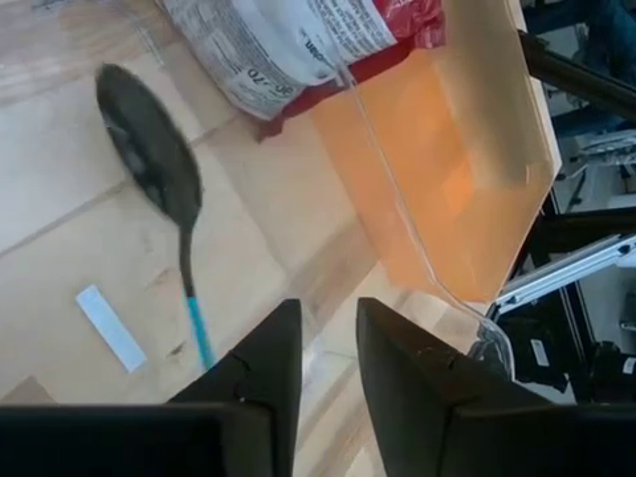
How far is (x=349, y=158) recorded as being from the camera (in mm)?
282

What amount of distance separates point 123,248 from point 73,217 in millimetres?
24

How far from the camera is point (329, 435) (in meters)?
0.262

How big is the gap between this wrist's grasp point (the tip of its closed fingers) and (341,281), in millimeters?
170

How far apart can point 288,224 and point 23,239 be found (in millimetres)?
134

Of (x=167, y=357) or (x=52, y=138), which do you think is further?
(x=167, y=357)

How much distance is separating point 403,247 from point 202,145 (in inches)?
6.00

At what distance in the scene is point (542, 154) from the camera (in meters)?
0.386

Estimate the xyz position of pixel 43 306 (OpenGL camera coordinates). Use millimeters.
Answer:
(-106, -26, -158)

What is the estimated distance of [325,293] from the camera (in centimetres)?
26.8

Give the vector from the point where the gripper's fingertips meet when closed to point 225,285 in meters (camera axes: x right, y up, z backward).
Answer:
(-0.051, -0.004, -0.108)

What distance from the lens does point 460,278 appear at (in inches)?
11.11

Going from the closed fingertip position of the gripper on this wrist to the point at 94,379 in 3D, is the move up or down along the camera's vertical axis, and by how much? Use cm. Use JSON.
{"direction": "down", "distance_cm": 3.8}

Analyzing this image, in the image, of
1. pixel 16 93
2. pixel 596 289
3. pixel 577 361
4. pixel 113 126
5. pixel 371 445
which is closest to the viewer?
pixel 16 93

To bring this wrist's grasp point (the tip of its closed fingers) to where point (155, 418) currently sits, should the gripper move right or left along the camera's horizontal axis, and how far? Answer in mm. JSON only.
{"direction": "left", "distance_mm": 17}

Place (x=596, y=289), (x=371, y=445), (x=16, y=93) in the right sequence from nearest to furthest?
(x=16, y=93) < (x=371, y=445) < (x=596, y=289)

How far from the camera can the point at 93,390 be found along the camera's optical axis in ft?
0.554

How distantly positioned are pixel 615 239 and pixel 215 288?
16.54 inches

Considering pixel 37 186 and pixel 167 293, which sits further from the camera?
pixel 167 293

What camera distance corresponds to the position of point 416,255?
0.293 metres

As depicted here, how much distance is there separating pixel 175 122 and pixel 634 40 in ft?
8.507

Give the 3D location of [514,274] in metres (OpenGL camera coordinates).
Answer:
(0.212, -0.039, -0.473)

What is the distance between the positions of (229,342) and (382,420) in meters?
0.144

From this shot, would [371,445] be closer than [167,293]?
No

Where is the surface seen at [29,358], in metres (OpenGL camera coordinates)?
(-0.108, -0.045, -0.154)

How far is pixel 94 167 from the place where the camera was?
17.5cm

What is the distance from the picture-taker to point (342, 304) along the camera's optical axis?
27.8 centimetres
